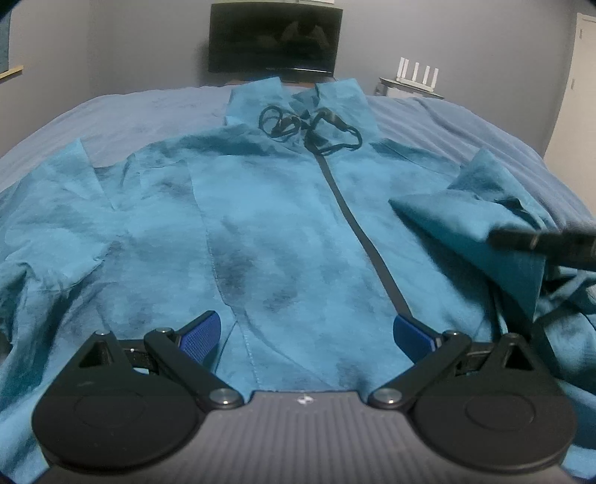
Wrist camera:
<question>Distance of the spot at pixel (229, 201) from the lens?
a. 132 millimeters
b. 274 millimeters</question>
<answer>b</answer>
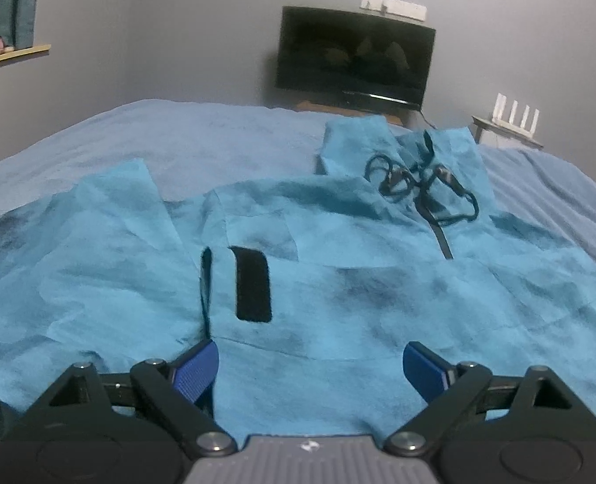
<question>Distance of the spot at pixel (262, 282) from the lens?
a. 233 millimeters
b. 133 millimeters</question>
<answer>a</answer>
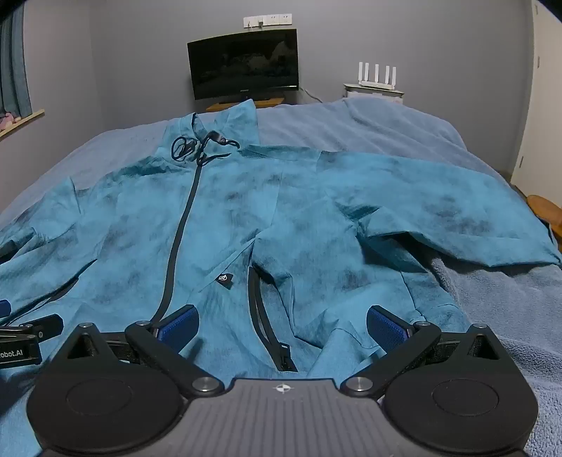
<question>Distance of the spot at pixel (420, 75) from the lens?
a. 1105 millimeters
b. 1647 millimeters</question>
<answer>b</answer>
